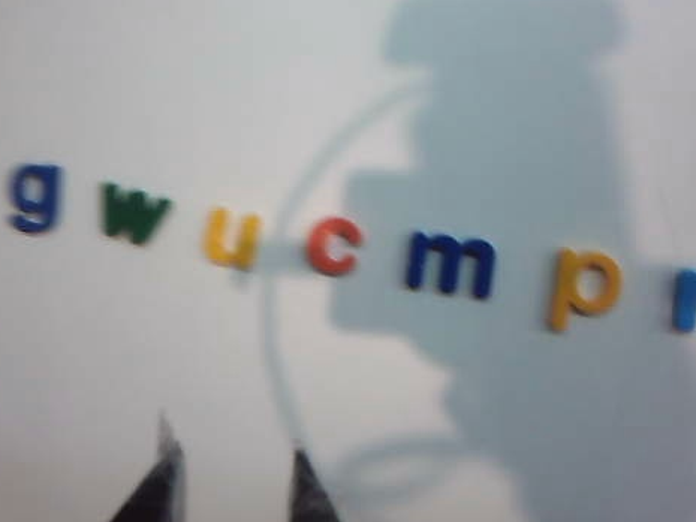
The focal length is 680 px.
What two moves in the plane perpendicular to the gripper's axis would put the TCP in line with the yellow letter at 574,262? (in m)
Right 0.113 meters, then down 0.078 meters
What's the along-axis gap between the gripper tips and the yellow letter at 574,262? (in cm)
Roughly 15.2 centimeters
